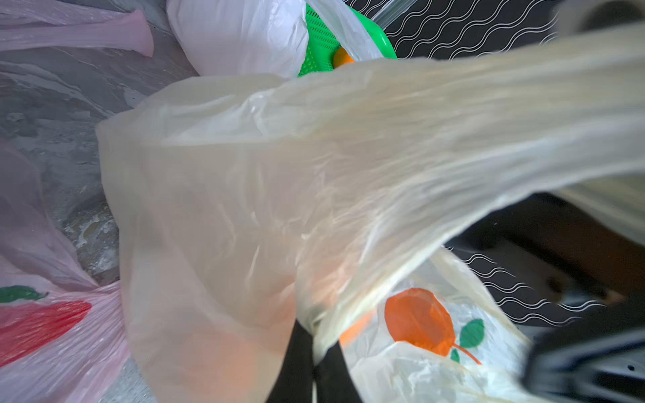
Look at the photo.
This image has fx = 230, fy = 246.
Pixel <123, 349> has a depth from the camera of 19 centimetres.
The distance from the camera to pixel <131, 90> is 24 centimetres.
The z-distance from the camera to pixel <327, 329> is 8 centimetres.
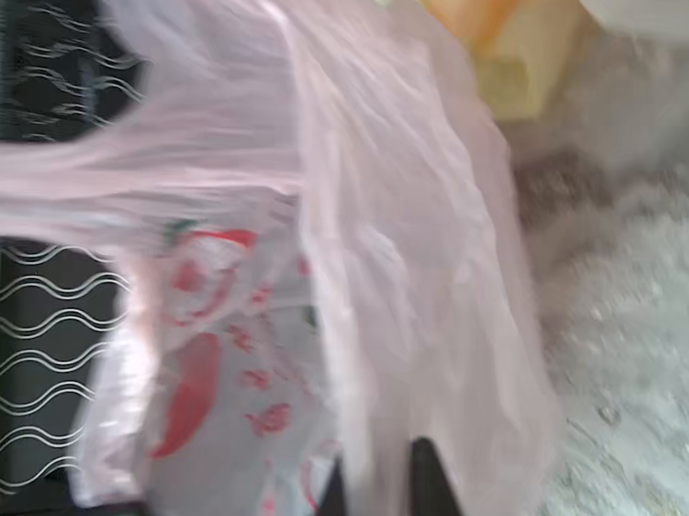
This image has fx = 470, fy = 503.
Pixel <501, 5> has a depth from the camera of 27 centimetres.
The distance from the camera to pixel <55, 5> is 63 centimetres.
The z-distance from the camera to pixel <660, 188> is 24 centimetres.
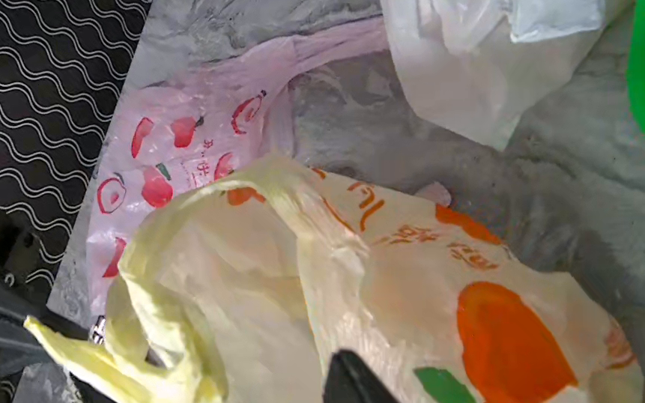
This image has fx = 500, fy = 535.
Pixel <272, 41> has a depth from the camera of 63 centimetres.
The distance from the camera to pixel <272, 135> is 59 centimetres.
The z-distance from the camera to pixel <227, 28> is 71 centimetres.
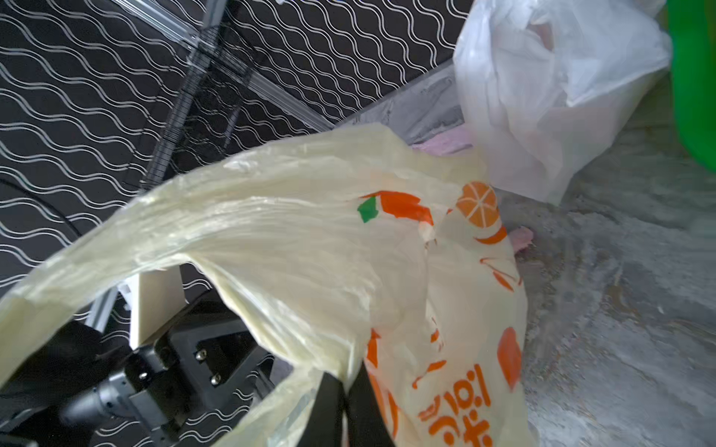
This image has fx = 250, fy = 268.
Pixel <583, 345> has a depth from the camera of 24 centimetres.
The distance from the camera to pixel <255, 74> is 71 centimetres.
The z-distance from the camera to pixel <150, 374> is 17 centimetres.
